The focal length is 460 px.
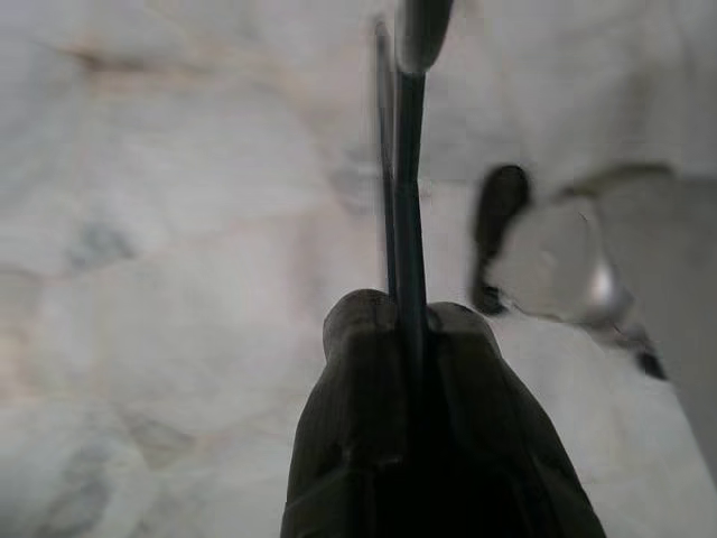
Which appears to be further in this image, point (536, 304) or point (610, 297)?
point (536, 304)

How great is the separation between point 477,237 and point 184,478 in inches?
24.81

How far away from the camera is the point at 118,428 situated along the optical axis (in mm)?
750

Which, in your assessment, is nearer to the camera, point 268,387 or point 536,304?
point 536,304

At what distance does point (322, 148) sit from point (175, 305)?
312 mm

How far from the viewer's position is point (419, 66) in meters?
0.070

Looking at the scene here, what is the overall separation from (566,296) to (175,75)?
21.77 inches

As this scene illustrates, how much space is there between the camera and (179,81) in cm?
58.4

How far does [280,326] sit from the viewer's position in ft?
2.163

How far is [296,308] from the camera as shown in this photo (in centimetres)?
65.0

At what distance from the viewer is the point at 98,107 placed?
0.603 metres

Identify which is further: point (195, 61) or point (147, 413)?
point (147, 413)

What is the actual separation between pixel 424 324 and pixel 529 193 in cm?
50.1

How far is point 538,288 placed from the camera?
0.293 m

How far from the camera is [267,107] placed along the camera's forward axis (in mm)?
583

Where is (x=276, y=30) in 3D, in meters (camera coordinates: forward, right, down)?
(0.564, -0.108, -0.303)

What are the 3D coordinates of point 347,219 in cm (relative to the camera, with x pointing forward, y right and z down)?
(61.1, -1.9, -7.1)

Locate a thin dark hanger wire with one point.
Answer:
[401,167]
